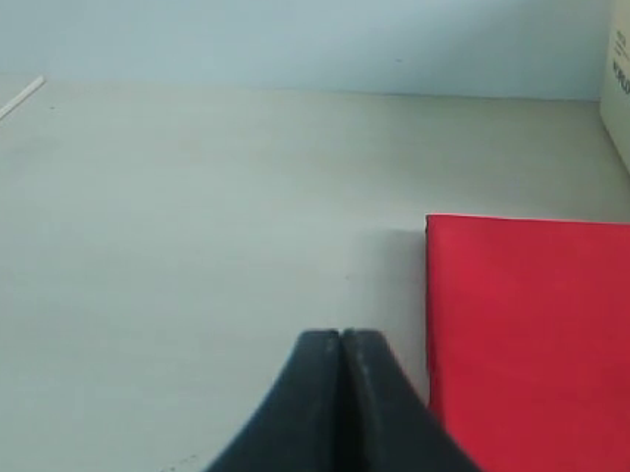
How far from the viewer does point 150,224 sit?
495 millimetres

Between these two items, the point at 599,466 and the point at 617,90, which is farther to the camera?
the point at 617,90

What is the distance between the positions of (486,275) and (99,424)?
0.695 feet

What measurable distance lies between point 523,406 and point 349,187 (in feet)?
0.774

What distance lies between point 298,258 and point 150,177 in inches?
6.04

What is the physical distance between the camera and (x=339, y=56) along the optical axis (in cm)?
65.0

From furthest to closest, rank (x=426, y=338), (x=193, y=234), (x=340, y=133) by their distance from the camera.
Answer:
(x=340, y=133) > (x=193, y=234) > (x=426, y=338)

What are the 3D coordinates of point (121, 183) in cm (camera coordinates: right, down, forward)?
(-14.3, -4.0, 54.2)

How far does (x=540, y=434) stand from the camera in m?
0.324

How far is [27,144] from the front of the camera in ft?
1.947

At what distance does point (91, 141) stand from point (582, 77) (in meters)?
0.426

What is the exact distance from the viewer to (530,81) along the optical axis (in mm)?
642

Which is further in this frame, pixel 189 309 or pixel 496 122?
pixel 496 122

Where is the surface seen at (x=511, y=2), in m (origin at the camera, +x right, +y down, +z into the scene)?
(0.167, -0.199, 0.601)

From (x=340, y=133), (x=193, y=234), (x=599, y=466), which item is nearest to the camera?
(x=599, y=466)

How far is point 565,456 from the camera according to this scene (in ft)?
1.033

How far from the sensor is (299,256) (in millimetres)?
461

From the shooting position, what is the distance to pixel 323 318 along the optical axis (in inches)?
16.23

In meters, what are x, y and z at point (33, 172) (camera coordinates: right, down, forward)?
(-0.213, -0.048, 0.557)

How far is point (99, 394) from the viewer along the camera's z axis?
37.0 cm

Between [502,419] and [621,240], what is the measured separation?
14.9 cm

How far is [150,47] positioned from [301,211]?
10.48 inches

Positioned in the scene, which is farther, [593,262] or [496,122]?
[496,122]
